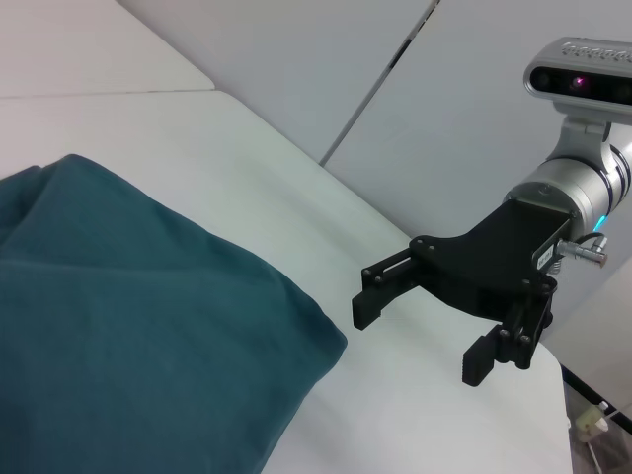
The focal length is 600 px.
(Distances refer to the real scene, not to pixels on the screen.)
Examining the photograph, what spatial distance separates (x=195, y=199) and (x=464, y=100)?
372 millimetres

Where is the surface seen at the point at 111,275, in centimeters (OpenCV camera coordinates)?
(-12.9, 2.2, 39.4)

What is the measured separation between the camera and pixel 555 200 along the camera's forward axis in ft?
1.29

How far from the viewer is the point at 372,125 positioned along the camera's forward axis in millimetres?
782

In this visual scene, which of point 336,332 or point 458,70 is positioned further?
point 458,70

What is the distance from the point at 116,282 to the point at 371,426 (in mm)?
204

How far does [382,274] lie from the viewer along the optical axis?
0.35 meters

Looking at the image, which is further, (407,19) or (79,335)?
(407,19)

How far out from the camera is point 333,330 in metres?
0.47

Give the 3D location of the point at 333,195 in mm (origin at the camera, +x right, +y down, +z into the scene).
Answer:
(31, -58, 763)

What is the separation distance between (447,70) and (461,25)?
2.06 inches

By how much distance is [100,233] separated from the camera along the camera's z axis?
1.381ft

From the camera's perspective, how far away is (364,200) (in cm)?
81.5

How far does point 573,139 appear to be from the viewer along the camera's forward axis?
1.390 feet

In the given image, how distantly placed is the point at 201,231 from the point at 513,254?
0.823 feet

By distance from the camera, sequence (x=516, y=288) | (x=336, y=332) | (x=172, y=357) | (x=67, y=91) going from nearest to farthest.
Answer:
1. (x=516, y=288)
2. (x=172, y=357)
3. (x=336, y=332)
4. (x=67, y=91)

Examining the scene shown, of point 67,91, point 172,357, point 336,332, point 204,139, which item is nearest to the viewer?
point 172,357

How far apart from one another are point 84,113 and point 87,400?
0.32 m

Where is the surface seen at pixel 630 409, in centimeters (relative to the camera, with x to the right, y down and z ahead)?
(107.9, 56.7, 204.0)

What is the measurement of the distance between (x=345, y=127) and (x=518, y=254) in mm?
485

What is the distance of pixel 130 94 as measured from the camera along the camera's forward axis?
638mm

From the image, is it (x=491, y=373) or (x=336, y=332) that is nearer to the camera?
(x=336, y=332)

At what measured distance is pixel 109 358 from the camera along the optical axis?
33.9 cm
